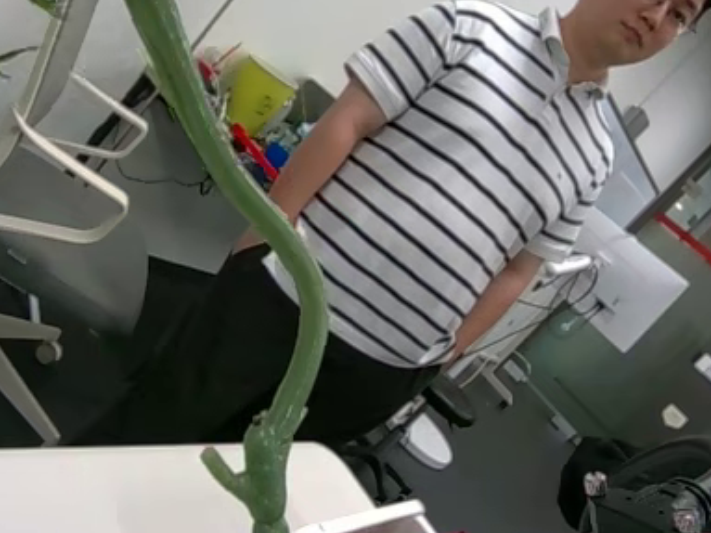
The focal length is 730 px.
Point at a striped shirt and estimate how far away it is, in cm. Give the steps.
Position in the image: (481, 138)
Opposite edges: (351, 61), (513, 255)
Size in pixels = √((513 - 351)² + (255 - 61)²) = 253 px
Physical size ≈ 41.6 cm
Distance = focal length × physical size / size in pixels = 730 × 41.6 / 253 = 120.0 cm
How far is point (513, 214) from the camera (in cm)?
117.8
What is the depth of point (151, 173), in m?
2.535
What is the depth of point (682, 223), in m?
5.029
